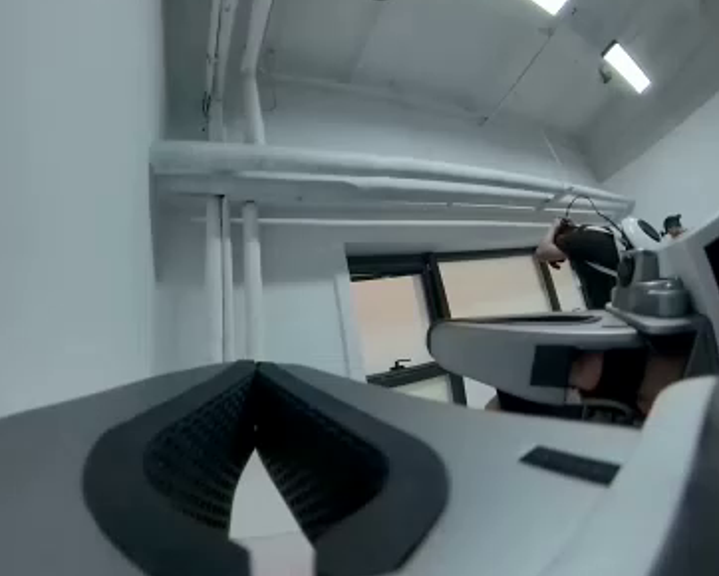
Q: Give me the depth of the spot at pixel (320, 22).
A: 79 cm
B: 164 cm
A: B
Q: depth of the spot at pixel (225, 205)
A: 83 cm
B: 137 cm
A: B
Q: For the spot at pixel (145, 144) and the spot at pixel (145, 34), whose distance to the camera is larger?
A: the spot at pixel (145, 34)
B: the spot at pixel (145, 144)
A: B
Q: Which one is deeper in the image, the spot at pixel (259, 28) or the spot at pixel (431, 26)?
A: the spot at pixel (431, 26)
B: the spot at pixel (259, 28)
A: A
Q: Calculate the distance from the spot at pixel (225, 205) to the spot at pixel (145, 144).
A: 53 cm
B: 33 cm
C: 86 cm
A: A
